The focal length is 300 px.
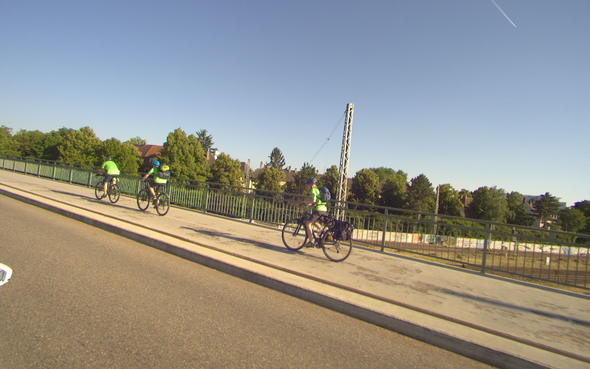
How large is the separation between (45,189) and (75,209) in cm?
647

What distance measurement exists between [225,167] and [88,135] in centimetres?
3236

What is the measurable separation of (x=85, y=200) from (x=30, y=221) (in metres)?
4.19

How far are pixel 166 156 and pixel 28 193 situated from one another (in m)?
61.4

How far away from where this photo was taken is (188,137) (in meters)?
71.9

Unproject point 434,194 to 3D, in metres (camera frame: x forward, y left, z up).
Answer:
(78.82, -36.03, -0.34)

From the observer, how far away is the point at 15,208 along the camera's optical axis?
28.9 feet

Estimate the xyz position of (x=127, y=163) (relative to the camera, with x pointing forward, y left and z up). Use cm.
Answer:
(5958, 3312, 557)

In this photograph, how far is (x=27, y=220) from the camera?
7287mm

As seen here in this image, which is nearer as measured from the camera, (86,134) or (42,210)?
(42,210)

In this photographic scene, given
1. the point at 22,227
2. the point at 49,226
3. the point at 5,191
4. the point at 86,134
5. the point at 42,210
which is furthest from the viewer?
the point at 86,134

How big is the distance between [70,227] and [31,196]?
194 inches

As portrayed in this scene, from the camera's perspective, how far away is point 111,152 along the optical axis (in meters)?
57.5

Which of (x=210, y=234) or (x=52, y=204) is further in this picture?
(x=52, y=204)

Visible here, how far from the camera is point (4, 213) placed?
774 cm

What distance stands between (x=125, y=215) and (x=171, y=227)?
1981 millimetres

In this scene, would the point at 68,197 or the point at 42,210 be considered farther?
the point at 68,197

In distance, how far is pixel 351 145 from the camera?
20.4 m

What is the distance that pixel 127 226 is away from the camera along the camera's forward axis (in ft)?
24.1

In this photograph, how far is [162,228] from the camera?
7.73m

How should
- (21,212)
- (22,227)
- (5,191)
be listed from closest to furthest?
(22,227) < (21,212) < (5,191)

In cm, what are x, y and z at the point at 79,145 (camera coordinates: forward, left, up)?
(6890, 4933, 1028)

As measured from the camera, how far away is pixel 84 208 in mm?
9346
